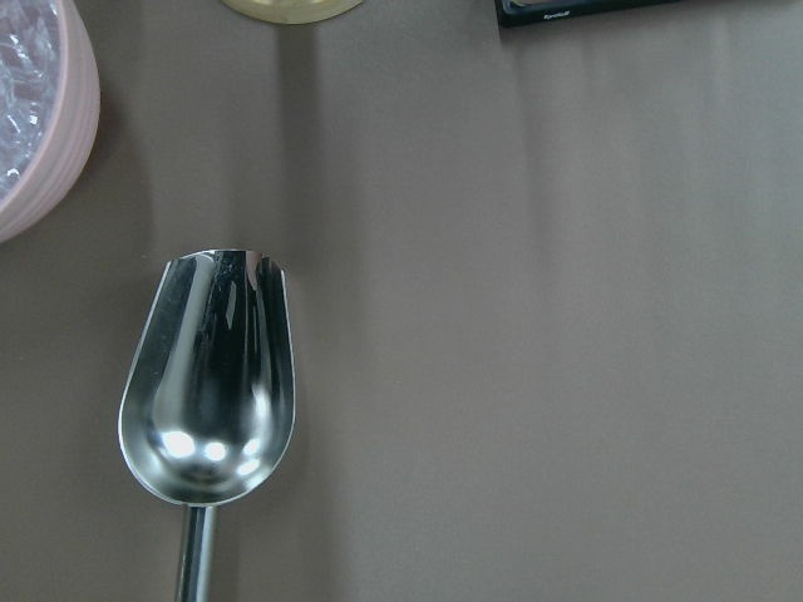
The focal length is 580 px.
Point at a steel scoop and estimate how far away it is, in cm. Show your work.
Location: (207, 408)
Edge pixels: (123, 400), (287, 447)
Size in the image = √((287 − 123)² + (447 − 400)²) = 171 px
True size ≈ 9.3 cm
Depth = focal length × true size / size in the image = 580 × 9.3 / 171 = 31.5 cm
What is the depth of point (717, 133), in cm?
35.1
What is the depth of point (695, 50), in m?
0.352
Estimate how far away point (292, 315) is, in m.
0.354
